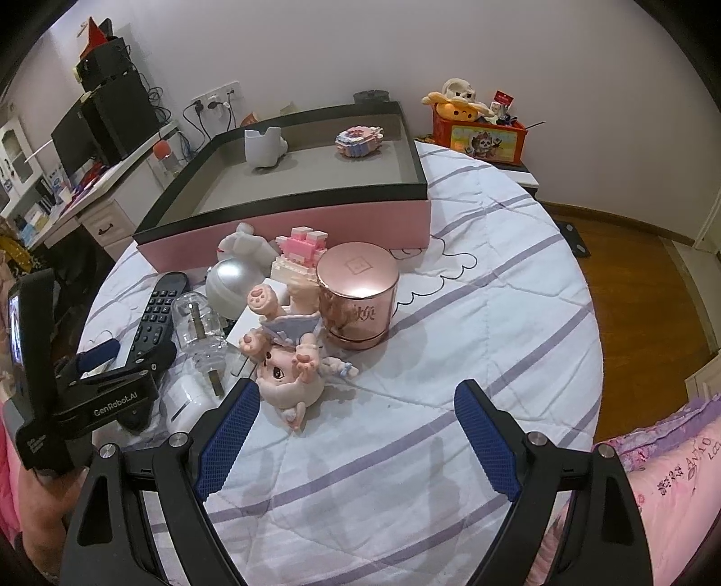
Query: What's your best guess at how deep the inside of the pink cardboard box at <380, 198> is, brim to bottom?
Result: 5.4 centimeters
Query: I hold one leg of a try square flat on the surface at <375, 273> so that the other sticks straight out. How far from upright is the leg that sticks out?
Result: 5°
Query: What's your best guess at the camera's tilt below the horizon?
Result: 53°
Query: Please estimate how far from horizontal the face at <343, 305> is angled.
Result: 76°
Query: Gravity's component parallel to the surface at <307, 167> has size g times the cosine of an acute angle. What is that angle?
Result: 89°
